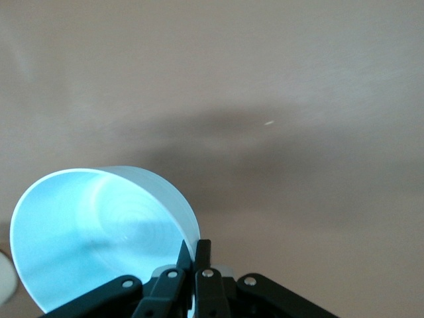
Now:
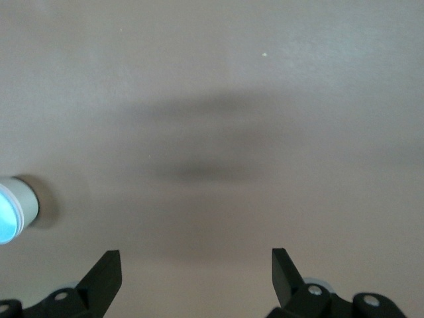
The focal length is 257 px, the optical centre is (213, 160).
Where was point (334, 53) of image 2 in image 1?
[347, 124]
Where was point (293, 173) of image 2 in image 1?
[303, 258]
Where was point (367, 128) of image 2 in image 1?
[392, 210]
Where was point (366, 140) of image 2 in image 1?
[392, 224]
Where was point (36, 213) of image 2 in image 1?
[6, 293]
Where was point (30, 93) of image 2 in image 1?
[6, 160]
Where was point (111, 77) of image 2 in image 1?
[93, 145]
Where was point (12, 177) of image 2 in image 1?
out of view
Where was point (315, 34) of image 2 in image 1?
[323, 102]
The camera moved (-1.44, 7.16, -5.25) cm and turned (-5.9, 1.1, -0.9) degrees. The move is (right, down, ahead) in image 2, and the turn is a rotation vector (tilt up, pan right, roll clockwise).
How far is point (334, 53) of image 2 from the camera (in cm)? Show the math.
In image 1: (347, 124)
Lens distortion: small
Corrected for the turn = (347, 124) rotated by (5.9, -1.1, 0.9) degrees = (344, 99)
Disparity in y = 99 - 53 = 46 px
Pixels from centre = 99 - 160 = -61 px
Depth = (focal length * move down - pixels from centre * move ahead) / disparity = (257 * 7.16 - (-61) * (-5.25)) / 46 = (1840.12 - 320.25) / 46 = 1519.87 / 46 = 33.0 cm
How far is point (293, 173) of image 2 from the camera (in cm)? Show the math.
In image 1: (303, 258)
Lens distortion: small
Corrected for the turn = (303, 258) rotated by (5.9, -1.1, 0.9) degrees = (293, 230)
Disparity in y = 230 - 173 = 57 px
Pixels from centre = 230 - 160 = 70 px
Depth = (focal length * move down - pixels from centre * move ahead) / disparity = (257 * 7.16 - 70 * (-5.25)) / 57 = (1840.12 - (-367.5)) / 57 = 2207.62 / 57 = 38.7 cm
